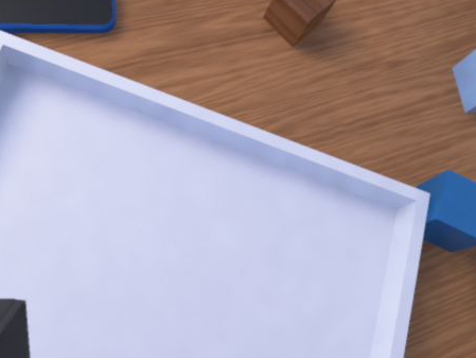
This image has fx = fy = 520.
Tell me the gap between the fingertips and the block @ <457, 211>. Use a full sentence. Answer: Right now, the block @ <457, 211> is 9.1 in from the gripper tips.
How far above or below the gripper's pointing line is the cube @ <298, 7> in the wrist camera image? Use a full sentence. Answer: The up/down offset of the cube @ <298, 7> from the tool axis, in the tool frame, is 3.6 in up.
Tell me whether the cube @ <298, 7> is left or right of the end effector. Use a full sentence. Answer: In the photo, the cube @ <298, 7> is found to the right of the gripper.
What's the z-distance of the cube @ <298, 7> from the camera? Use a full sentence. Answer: In this image, the depth of the cube @ <298, 7> is roughly 13.2 in.
